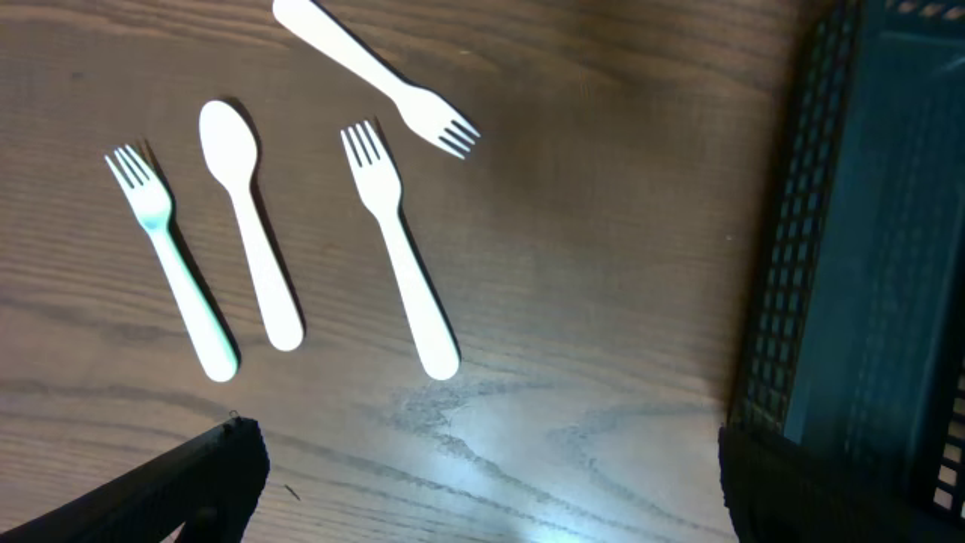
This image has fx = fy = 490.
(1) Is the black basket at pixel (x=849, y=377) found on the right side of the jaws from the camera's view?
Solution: yes
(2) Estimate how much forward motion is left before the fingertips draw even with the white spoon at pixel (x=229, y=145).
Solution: 24.2cm
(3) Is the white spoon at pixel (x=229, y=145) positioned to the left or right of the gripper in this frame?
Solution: left
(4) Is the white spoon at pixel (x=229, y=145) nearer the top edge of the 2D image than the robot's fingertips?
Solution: yes
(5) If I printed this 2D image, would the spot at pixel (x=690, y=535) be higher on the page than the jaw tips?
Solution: no
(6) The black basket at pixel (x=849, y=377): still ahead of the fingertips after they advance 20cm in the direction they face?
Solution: no
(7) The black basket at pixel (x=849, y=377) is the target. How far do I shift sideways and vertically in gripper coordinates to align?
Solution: right: 20.8cm, then down: 10.3cm
